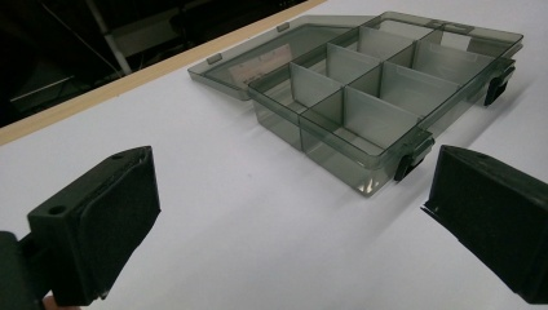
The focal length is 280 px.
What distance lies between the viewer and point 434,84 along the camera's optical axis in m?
0.209

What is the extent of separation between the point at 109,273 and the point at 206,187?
0.150m

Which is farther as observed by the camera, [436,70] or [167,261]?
[436,70]

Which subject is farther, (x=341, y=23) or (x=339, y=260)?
(x=341, y=23)

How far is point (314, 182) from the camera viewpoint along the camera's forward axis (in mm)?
206

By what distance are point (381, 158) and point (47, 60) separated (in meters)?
2.075

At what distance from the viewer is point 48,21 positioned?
1.418 metres

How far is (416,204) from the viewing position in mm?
181

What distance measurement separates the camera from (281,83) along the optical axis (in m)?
0.260

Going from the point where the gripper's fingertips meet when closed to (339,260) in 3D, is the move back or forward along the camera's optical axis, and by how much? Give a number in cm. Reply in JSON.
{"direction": "forward", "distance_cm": 5.1}

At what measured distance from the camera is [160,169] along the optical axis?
0.239 metres

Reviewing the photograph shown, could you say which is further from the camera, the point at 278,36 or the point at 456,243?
the point at 278,36

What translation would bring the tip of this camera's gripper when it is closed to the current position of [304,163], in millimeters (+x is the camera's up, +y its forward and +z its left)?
(-5, 110, -14)

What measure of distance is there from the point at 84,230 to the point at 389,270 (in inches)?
5.86

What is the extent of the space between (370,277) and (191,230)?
11.7 centimetres

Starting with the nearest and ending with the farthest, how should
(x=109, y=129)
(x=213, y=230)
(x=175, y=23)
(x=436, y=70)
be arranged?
(x=213, y=230), (x=436, y=70), (x=109, y=129), (x=175, y=23)

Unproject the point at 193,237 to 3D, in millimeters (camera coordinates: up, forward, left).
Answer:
(-55, 188, 54)

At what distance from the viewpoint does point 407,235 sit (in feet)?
0.548

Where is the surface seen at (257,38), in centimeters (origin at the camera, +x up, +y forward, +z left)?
(16.3, 39.0, 2.2)

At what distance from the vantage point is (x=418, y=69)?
26.2cm

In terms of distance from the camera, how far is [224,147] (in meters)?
0.248

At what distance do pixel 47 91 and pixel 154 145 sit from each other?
198.4 cm

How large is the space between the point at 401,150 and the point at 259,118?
131 millimetres

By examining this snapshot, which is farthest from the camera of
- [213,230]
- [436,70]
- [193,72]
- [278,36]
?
[278,36]

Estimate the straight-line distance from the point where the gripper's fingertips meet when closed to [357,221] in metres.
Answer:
0.090

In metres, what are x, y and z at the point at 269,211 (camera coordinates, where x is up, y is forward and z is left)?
(-0.039, 0.194, 0.003)

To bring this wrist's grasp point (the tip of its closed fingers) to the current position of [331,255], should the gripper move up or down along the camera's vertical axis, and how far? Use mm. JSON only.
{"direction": "down", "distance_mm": 57}
